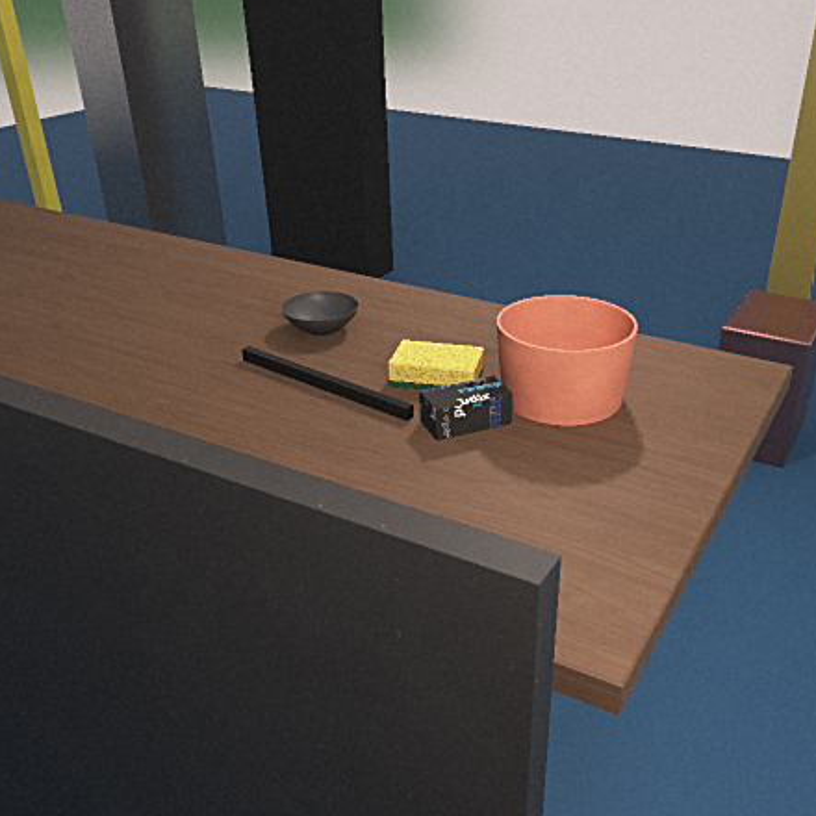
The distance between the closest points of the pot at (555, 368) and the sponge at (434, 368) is 0.024 meters.
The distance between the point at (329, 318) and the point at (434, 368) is 0.216 meters.
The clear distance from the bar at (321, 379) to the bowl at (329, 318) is 0.059 meters.
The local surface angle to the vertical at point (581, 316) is 4 deg.
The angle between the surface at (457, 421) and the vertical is 0 deg.
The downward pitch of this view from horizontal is 29 deg.
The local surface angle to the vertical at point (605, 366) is 4 deg.
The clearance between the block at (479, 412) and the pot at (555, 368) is 0.008 meters.
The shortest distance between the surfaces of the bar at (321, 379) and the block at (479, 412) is 0.010 meters.
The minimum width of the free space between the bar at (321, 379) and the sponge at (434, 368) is 0.035 meters.
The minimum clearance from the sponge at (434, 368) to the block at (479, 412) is 0.029 meters.
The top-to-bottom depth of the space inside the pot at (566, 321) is 0.071 meters.
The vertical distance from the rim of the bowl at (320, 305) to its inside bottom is 0.024 meters.
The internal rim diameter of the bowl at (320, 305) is 0.085 meters.
